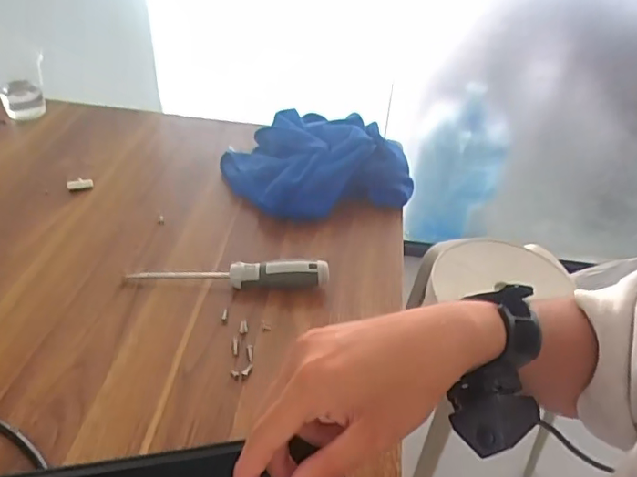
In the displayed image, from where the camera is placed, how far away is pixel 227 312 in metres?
0.462

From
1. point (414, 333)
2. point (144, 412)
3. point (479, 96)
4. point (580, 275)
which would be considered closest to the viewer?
point (414, 333)

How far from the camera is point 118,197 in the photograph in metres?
0.611

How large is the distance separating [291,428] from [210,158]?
461 millimetres

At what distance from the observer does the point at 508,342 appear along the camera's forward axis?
1.031 feet

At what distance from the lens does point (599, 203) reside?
1.548 meters

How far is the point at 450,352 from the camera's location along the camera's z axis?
0.287 m

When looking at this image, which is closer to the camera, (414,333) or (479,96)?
(414,333)

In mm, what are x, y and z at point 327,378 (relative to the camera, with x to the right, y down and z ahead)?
(5, 71, 270)

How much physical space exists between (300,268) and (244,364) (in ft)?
0.325

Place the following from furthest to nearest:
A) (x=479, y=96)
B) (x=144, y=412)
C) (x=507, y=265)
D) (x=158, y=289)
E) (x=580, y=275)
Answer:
(x=580, y=275) > (x=479, y=96) > (x=507, y=265) > (x=158, y=289) > (x=144, y=412)

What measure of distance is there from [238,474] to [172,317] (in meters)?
0.203

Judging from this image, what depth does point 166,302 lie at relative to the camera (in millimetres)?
474

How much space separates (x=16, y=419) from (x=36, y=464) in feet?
0.149

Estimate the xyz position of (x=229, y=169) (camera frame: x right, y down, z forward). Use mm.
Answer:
(-103, -79, 616)

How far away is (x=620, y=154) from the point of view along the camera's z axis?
4.733 ft

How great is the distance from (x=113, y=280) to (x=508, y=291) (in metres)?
0.345

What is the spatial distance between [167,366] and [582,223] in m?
1.487

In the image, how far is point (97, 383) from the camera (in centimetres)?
40.4

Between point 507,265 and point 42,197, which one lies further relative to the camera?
point 507,265

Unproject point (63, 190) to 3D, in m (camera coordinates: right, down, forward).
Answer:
(-0.287, -0.054, 0.602)

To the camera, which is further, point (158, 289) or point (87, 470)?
point (158, 289)

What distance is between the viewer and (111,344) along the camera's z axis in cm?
43.2
